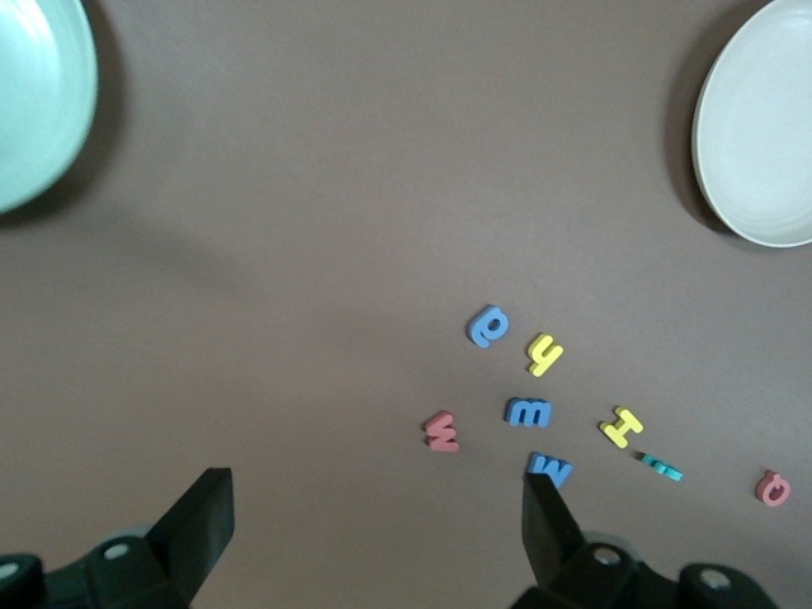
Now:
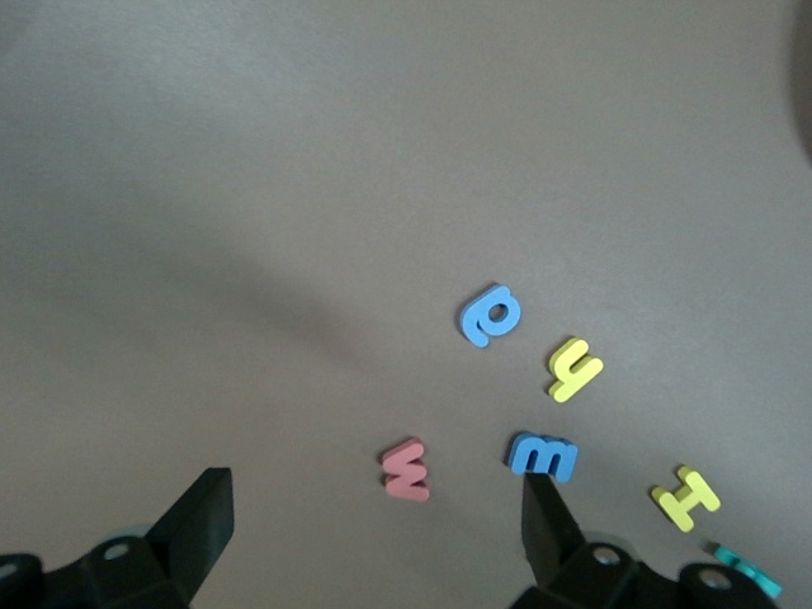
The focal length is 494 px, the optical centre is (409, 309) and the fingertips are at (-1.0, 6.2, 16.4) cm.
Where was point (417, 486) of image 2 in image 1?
[450, 442]
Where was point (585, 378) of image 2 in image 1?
[552, 359]
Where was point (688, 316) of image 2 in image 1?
[614, 312]
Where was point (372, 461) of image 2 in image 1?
[418, 429]
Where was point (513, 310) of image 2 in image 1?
[503, 322]
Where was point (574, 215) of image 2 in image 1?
[537, 255]
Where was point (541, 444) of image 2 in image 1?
[527, 404]
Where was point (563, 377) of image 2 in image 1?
[538, 360]
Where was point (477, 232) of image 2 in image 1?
[476, 273]
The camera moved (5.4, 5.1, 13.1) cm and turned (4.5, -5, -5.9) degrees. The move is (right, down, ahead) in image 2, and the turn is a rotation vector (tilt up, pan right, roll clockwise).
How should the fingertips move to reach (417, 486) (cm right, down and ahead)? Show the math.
In image 1: (450, 442)
Lens distortion: small
With the camera's turn undone = (450, 442) rotated by (-4.5, 5, 5.9) degrees = (479, 492)
Shift in x = 479 - 417 = 62 px
Pixels from centre = 479 - 409 = 70 px
Depth = (focal length × move right - pixels from centre × move ahead) / shift = (494 × 5.4 - 70 × 13.1) / 62 = (2667.6 - 917) / 62 = 1750.6 / 62 = 28.2 cm
Right of the camera = (x - centre x) × depth / focal length = (417 - 409) × 28.2 / 494 = 0.5 cm
Down from the camera = (y - centre y) × depth / focal length = (486 - 309) × 28.2 / 494 = 10.1 cm
From the fingertips = (right, down, depth) - fingertips = (0.5, 10.1, 28.2) - (-1.0, 6.2, 16.4) = (1.5, 3.9, 11.8) cm
Between the fingers? no
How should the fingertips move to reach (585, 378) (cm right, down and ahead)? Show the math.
In image 1: (552, 359)
Lens distortion: small
With the camera's turn undone = (552, 359) rotated by (-4.5, 5, 5.9) degrees = (594, 418)
Shift in y = 418 - 378 = 40 px
Pixels from centre = 418 - 309 = 109 px
Depth = (focal length × move down - pixels from centre × move ahead) / shift = (494 × 5.1 - 109 × 13.1) / 40 = (2519.4 - 1427.9) / 40 = 1091.5 / 40 = 27.3 cm
Right of the camera = (x - centre x) × depth / focal length = (585 - 409) × 27.3 / 494 = 9.7 cm
Down from the camera = (y - centre y) × depth / focal length = (378 - 309) × 27.3 / 494 = 3.8 cm
From the fingertips = (right, down, depth) - fingertips = (9.7, 3.8, 27.3) - (-1.0, 6.2, 16.4) = (10.7, -2.4, 10.9) cm
Between the fingers? no
